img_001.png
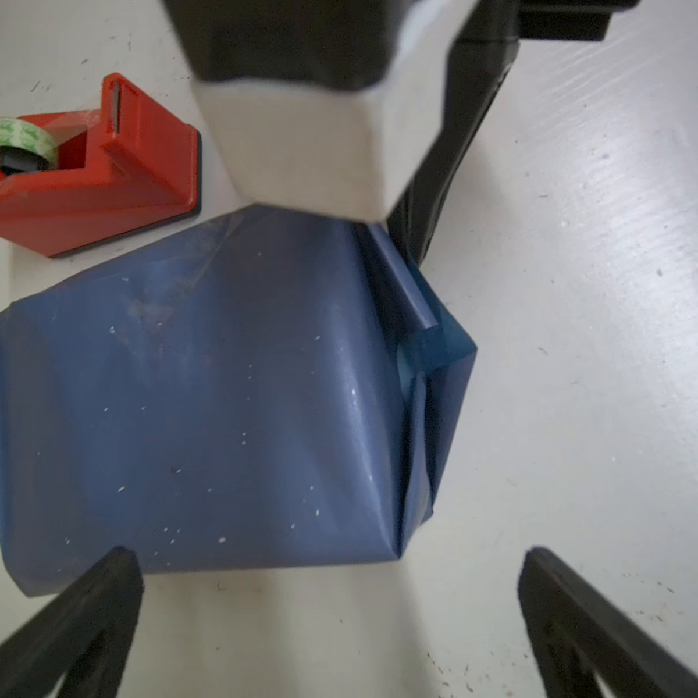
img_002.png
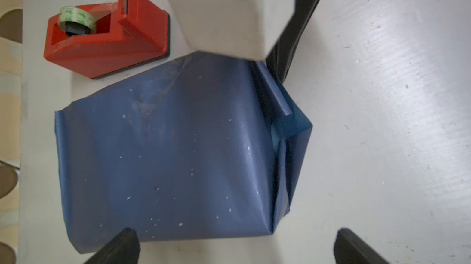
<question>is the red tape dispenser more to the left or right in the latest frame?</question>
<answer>Left</answer>
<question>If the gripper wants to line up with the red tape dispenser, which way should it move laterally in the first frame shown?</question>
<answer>Left</answer>
